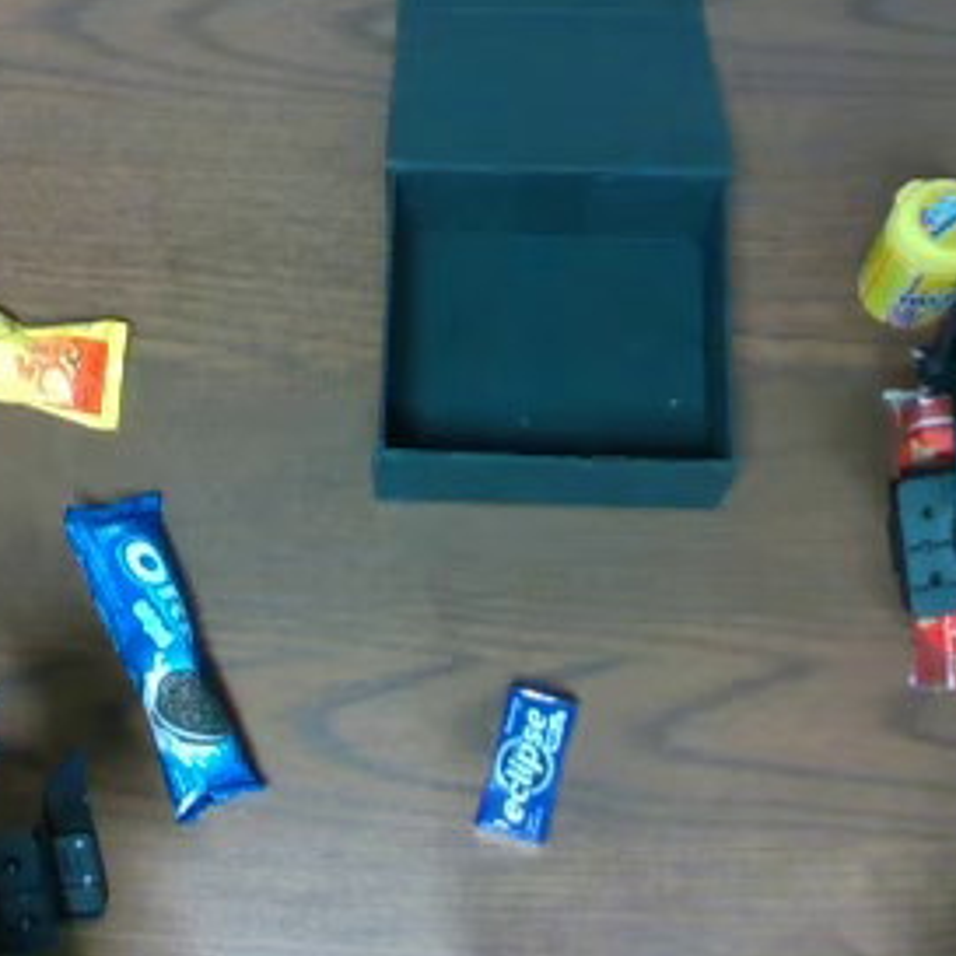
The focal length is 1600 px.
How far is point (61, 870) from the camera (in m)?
0.729
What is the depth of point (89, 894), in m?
0.736
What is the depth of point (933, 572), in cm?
71.3
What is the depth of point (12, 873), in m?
0.704
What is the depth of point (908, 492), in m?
0.709
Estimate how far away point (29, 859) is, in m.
0.700
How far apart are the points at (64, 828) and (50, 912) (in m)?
0.037
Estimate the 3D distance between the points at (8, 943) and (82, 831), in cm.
5.9
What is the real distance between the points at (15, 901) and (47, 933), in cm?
2.2
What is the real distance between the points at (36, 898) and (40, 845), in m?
0.029
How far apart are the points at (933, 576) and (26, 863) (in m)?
0.421
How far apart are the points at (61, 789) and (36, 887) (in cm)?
4.4
